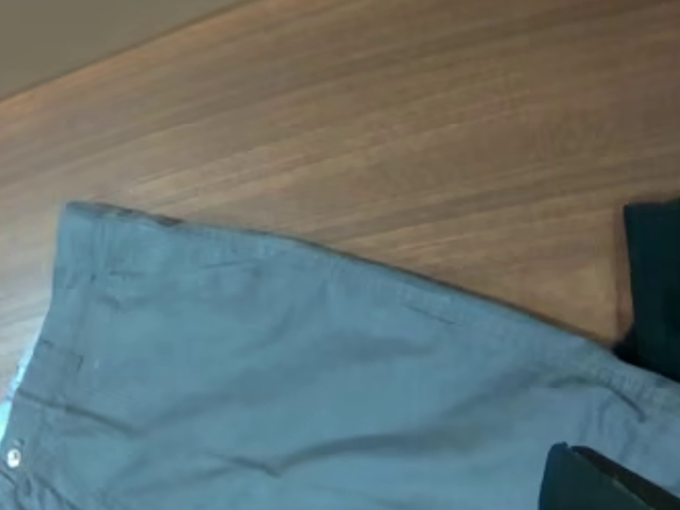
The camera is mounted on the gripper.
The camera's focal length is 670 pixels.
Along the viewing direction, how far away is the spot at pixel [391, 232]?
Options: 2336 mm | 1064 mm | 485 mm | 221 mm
485 mm
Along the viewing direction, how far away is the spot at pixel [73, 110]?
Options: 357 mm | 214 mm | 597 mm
597 mm
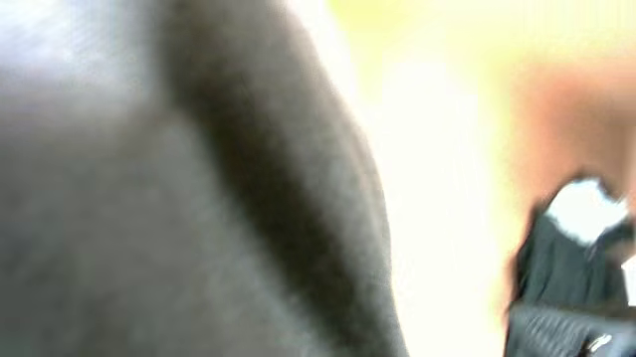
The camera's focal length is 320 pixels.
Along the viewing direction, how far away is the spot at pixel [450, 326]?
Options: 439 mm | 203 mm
439 mm
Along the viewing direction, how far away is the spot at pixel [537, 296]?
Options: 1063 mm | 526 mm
526 mm
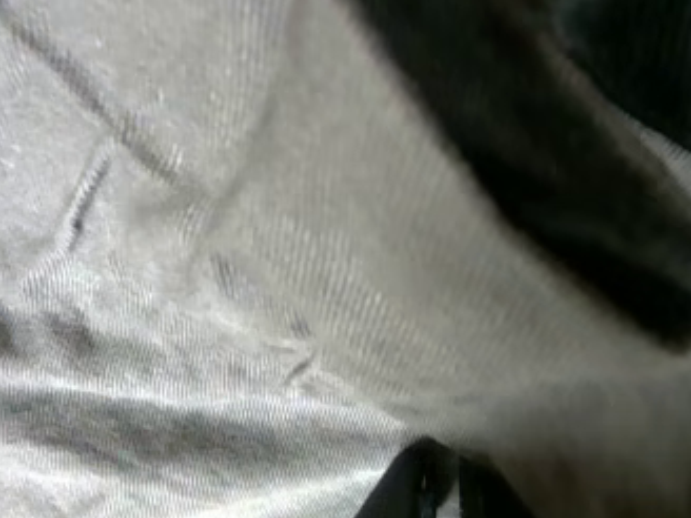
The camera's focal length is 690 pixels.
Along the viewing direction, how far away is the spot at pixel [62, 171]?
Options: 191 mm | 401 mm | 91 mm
91 mm
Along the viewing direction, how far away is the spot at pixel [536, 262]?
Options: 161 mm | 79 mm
79 mm
